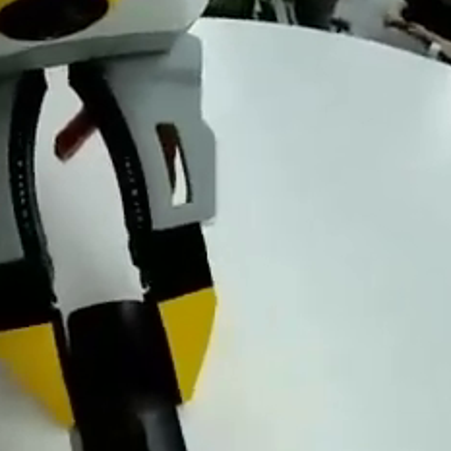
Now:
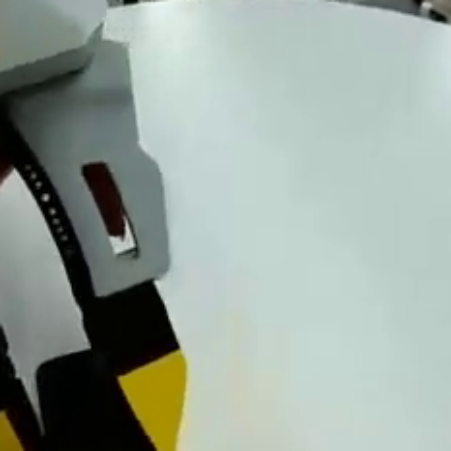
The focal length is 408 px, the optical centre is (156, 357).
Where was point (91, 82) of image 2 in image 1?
[171, 62]
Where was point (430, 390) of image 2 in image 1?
[416, 367]
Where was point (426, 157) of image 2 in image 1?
[421, 180]
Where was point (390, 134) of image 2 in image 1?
[390, 157]
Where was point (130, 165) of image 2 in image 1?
[193, 131]
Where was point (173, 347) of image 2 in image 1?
[208, 284]
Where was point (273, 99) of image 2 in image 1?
[288, 116]
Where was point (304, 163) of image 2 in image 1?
[313, 172]
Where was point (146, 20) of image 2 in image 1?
hidden
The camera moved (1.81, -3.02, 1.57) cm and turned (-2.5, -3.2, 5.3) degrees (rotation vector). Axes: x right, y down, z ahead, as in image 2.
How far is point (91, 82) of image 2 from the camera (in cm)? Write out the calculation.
Same point in image 1: (171, 62)
Lens distortion: too large to triangulate
Estimated depth ≈ 7.8 cm
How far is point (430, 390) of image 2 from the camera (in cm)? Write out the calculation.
Same point in image 1: (416, 367)
Lens distortion: too large to triangulate
Estimated depth ≈ 15.3 cm
